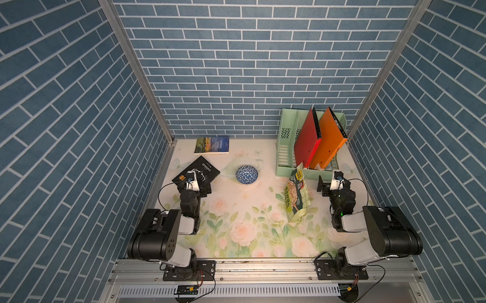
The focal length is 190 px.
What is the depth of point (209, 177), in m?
1.022
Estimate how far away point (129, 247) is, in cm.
43.6
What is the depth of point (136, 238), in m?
0.450
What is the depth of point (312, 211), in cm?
91.9
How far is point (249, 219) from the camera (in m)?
0.890
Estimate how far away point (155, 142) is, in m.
1.098
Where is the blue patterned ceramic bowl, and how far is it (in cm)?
(246, 174), 103.5 cm
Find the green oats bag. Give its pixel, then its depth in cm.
(297, 201), 81.0 cm
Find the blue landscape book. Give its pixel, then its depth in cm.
(205, 145), 117.9 cm
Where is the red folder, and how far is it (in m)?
(309, 136), 0.813 m
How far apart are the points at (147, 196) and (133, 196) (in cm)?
13.5
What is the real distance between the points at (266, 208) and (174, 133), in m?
0.783
